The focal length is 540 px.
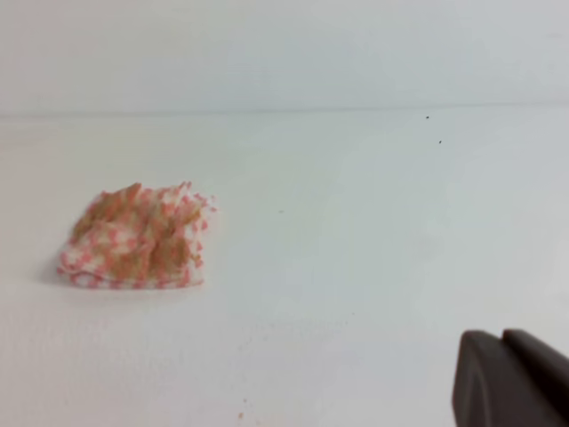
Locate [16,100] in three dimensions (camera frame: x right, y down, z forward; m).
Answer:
(-0.254, -0.127, 0.536)

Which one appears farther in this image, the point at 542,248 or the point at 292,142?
the point at 292,142

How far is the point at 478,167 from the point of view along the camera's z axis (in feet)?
1.638

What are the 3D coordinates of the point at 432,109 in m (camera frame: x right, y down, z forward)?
(0.171, -0.129, 0.588)

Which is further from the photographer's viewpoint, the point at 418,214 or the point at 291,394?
the point at 418,214

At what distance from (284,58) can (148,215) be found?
23.1 cm

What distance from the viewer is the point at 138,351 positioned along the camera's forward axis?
0.320m

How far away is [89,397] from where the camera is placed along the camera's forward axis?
294mm

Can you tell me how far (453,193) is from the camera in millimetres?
466

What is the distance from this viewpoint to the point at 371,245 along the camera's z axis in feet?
1.333

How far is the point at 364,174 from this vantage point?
1.582 feet

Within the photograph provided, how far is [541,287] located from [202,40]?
14.42 inches

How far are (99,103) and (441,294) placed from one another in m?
0.379

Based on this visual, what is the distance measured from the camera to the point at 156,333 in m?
0.331

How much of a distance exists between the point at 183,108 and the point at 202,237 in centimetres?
20.7

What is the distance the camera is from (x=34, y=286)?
1.172 ft

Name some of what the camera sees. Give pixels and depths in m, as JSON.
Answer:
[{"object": "rag", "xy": [136, 238], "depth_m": 0.385}]

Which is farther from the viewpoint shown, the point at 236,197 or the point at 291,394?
the point at 236,197
